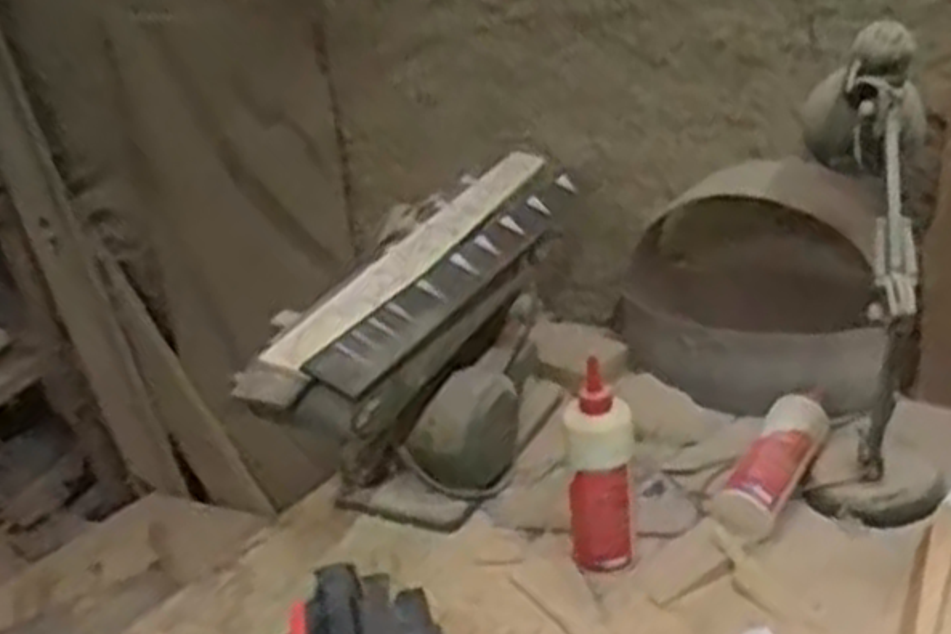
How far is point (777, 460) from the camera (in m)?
1.233
